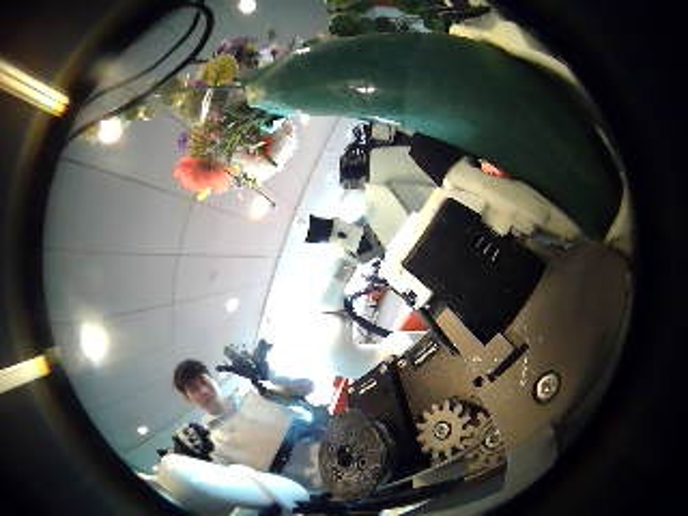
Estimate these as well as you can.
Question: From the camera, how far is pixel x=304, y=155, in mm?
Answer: 2601 mm

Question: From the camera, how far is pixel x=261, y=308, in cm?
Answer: 302.5 cm

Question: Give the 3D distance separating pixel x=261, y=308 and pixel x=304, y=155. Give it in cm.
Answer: 306.3 cm

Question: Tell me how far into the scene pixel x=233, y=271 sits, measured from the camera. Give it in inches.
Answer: 79.5 in

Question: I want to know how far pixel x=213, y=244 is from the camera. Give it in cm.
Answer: 155.0 cm

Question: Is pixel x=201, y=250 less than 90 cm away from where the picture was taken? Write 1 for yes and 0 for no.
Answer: 0

